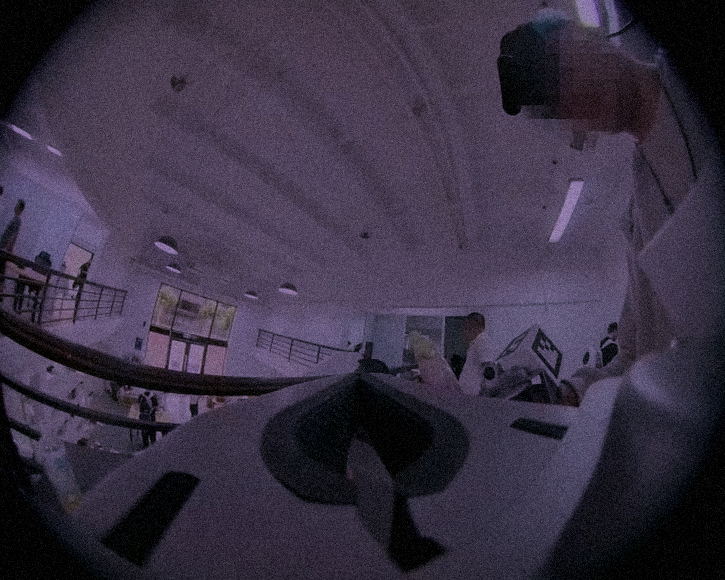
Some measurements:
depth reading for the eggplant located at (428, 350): 0.6 feet
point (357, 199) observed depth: 9.8 feet
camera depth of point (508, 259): 8.7 feet
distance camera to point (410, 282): 12.3 feet
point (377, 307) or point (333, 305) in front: point (377, 307)
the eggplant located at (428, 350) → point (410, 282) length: 12.3 feet
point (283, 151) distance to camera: 7.1 feet
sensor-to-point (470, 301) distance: 9.4 feet
